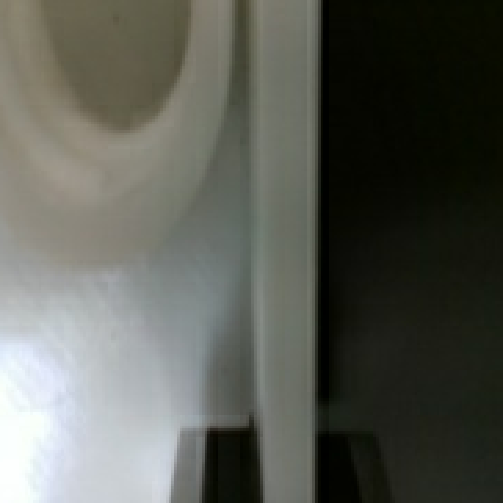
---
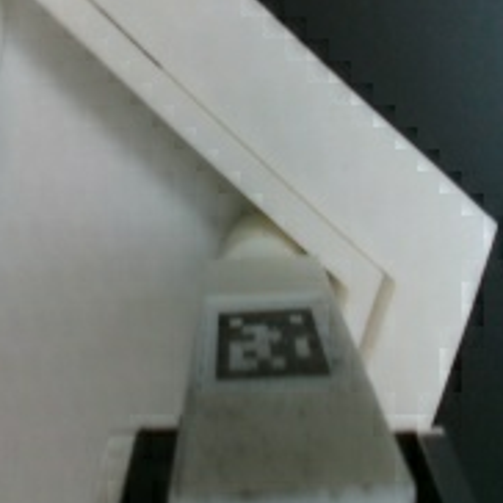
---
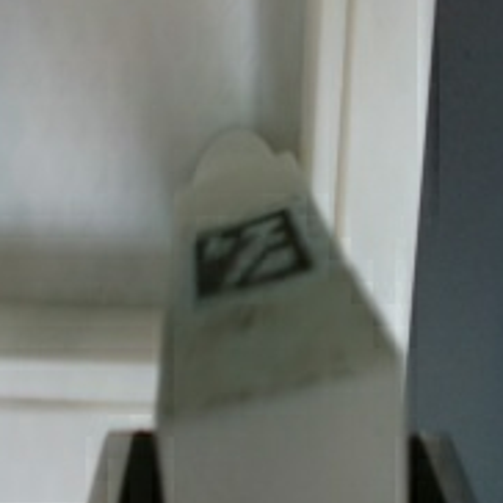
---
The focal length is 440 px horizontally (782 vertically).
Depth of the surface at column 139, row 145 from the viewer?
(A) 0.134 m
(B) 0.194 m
A
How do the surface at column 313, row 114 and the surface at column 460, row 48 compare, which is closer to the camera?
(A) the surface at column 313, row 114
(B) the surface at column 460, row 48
A
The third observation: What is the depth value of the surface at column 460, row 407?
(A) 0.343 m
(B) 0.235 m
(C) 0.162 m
C
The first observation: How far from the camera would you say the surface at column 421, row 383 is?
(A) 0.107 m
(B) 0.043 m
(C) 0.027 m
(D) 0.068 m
A
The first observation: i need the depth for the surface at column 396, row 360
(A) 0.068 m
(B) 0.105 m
B
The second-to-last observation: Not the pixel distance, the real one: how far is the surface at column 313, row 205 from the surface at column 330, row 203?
0.004 m
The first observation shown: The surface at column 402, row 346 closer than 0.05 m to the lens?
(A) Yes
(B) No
B
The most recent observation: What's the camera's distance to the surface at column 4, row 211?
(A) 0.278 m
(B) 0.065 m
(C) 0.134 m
C
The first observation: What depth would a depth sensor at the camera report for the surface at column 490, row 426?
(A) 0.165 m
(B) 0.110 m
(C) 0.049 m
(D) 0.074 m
B
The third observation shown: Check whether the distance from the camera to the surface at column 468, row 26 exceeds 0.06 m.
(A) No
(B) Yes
B
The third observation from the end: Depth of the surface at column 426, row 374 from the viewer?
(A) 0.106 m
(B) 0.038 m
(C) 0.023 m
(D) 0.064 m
A
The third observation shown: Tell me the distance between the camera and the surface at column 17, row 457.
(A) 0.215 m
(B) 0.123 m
B
